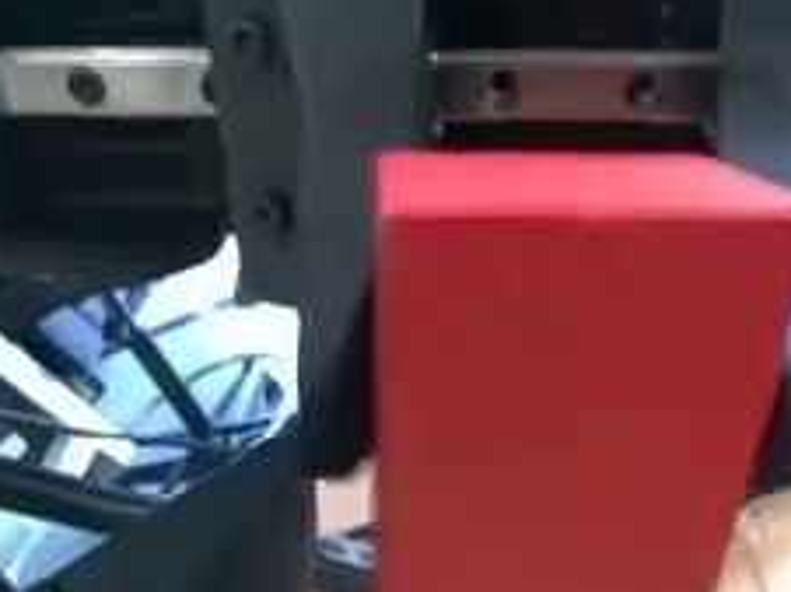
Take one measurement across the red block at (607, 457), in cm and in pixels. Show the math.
Actual span ≈ 3.1 cm
Opposite edges: (376, 457), (754, 457)
Span in pixels = 754 − 376 = 378 px
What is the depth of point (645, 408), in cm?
8.9
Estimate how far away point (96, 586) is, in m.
0.07
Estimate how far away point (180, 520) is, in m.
0.09
